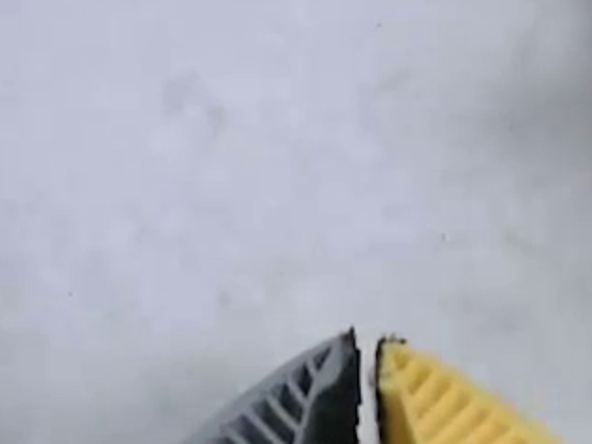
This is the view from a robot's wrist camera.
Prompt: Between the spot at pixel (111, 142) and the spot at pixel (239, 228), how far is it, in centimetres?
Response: approx. 4.3 centimetres

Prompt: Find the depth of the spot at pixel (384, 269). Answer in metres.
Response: approx. 0.189 metres

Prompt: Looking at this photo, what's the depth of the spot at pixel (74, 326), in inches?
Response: approx. 7.8 inches

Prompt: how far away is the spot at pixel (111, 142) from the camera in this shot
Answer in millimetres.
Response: approx. 220 millimetres

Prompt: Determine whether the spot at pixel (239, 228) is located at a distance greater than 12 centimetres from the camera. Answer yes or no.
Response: yes

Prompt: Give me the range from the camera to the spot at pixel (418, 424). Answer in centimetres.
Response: approx. 11.1 centimetres

